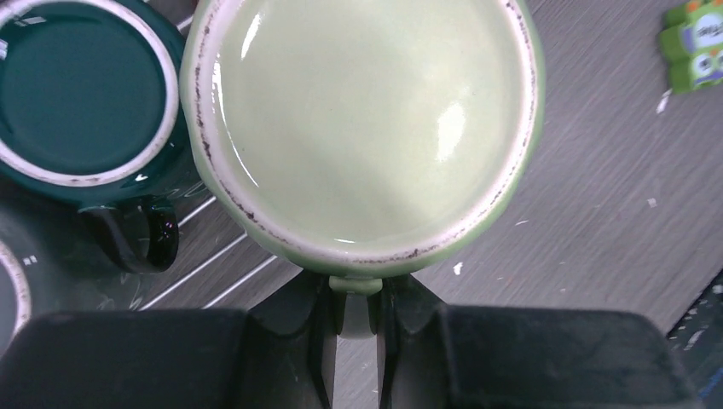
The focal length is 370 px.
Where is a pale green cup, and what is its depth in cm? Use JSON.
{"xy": [362, 101], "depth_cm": 7.6}
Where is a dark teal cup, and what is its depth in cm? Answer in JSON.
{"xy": [96, 149], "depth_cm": 13.1}
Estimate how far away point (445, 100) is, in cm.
7.7
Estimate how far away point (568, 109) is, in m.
0.299
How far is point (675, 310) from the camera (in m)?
0.328
